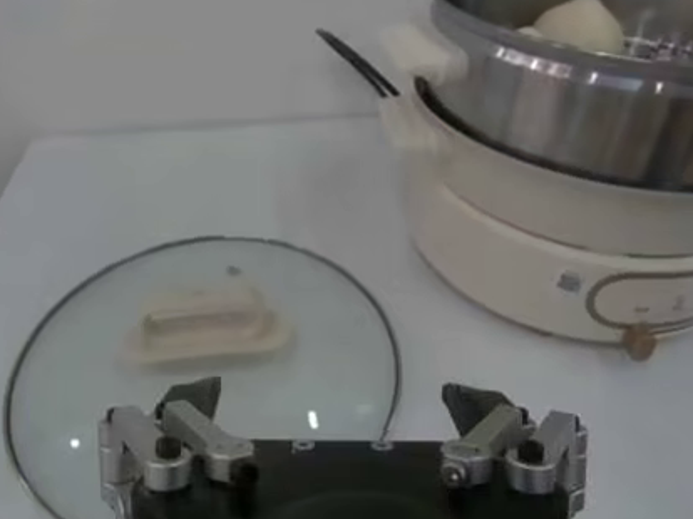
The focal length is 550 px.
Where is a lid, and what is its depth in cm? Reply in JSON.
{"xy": [243, 310], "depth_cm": 38.8}
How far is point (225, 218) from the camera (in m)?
0.537
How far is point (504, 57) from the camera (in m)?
0.331
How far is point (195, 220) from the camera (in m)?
0.533
